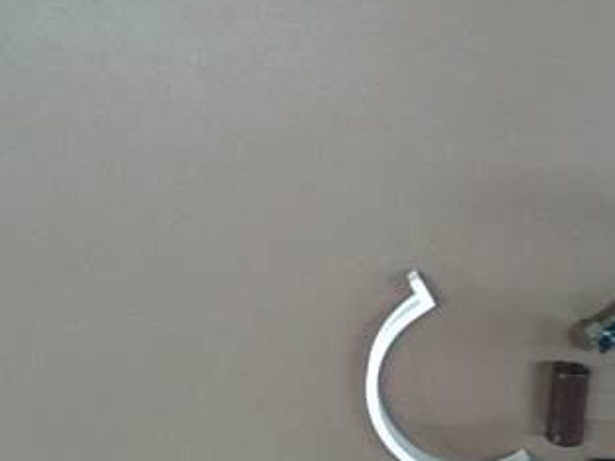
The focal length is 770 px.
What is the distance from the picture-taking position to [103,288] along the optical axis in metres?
0.62

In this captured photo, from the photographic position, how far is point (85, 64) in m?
0.59

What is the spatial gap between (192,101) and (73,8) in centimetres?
10.9

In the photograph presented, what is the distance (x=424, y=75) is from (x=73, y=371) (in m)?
0.36

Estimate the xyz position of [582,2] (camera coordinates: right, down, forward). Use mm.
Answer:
(202, -167, 542)

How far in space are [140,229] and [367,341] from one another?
0.649 feet

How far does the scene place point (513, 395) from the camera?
60.1 cm

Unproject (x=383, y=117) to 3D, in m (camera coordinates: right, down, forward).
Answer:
(0.058, -0.085, 0.573)

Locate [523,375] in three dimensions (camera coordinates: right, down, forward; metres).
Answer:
(0.173, 0.116, 0.597)

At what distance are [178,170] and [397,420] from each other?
0.26 meters

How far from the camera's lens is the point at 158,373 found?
63.0cm

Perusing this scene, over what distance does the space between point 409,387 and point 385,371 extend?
2.3 centimetres

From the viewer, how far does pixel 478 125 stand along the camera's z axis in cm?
56.6

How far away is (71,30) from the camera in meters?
0.59

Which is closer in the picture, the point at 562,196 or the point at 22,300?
the point at 562,196

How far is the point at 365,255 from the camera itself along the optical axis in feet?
1.95

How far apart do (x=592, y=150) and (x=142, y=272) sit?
1.182ft

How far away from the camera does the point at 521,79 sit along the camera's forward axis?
21.92 inches

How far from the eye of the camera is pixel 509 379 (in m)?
0.60

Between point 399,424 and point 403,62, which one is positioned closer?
point 403,62

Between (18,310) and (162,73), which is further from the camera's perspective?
(18,310)
